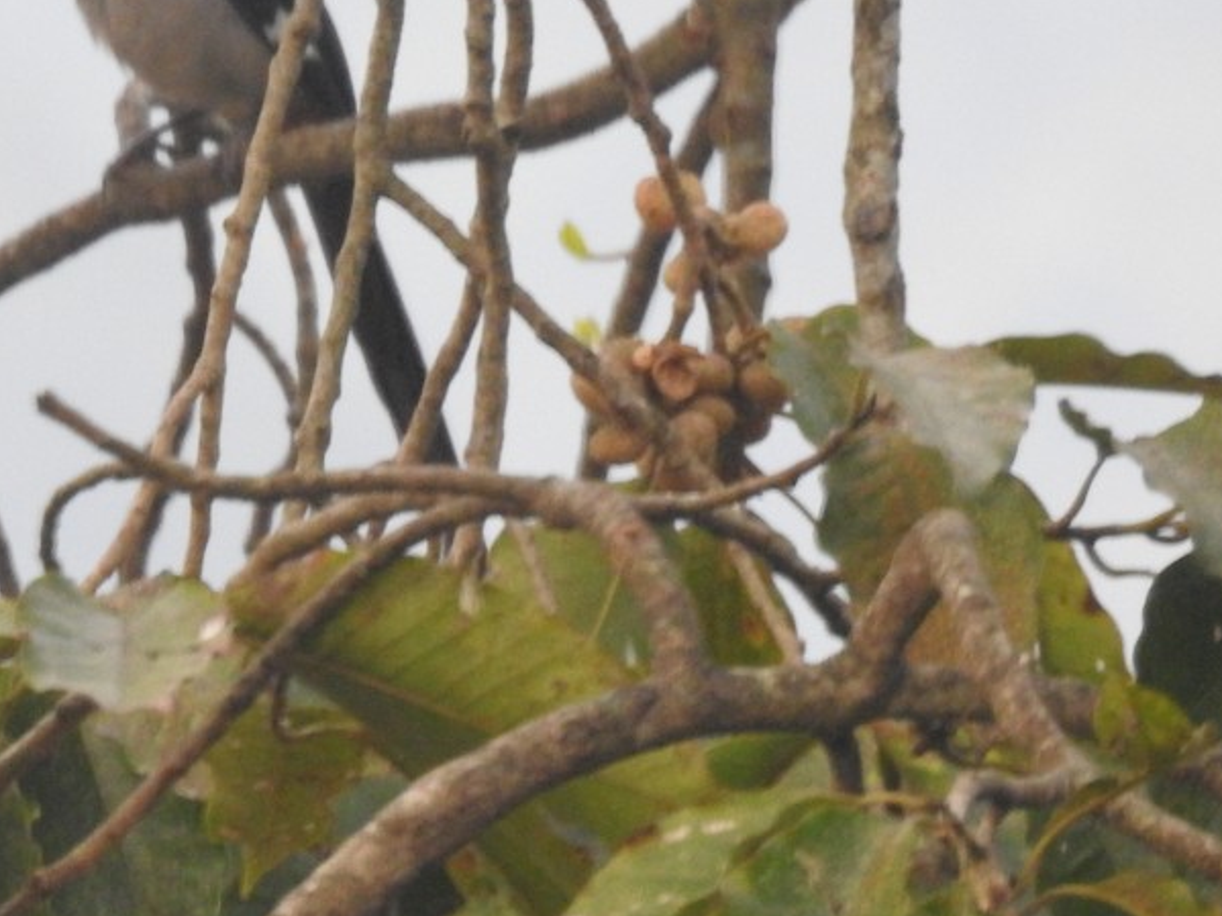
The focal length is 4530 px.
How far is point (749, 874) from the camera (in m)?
1.58
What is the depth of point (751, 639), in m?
1.75
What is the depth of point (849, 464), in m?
1.72
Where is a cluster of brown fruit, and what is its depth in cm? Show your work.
Position in the image: (682, 368)
Opposite edges: (662, 478), (696, 178)
Size in pixels = √((696 − 662)² + (478 − 178)²) = 302 px
Actual size ≈ 12.0 cm
Distance = focal length × actual size ÷ size in pixels = 4530 × 12.0 ÷ 302 = 180.0 cm
